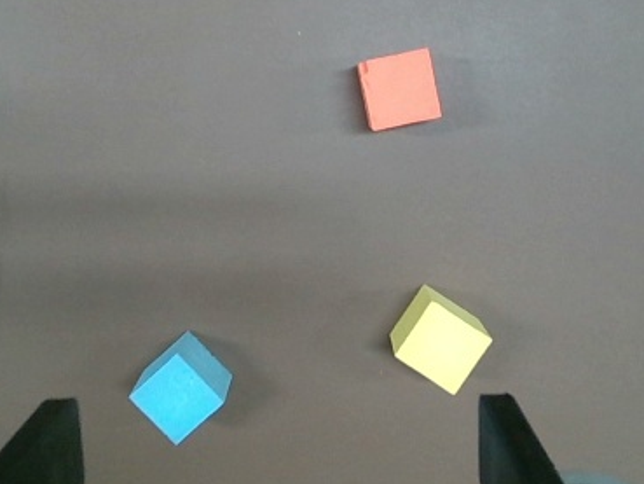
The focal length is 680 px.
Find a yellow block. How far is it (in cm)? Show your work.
Pixel: (440, 339)
Edges: (402, 315), (475, 363)
Span in the image = √((475 - 402)² + (363 - 315)²) = 87 px
Physical span ≈ 7.5 cm
Distance = focal length · physical span / span in the image = 680 · 7.5 / 87 = 58.6 cm
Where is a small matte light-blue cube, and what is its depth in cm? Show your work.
Pixel: (180, 390)
Edges: (150, 420), (213, 357)
Span in the image = √((213 - 150)² + (420 - 357)²) = 89 px
Physical span ≈ 7.6 cm
Distance = focal length · physical span / span in the image = 680 · 7.6 / 89 = 58.1 cm
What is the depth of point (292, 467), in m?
0.653
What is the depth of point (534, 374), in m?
0.644
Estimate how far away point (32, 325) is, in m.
0.644
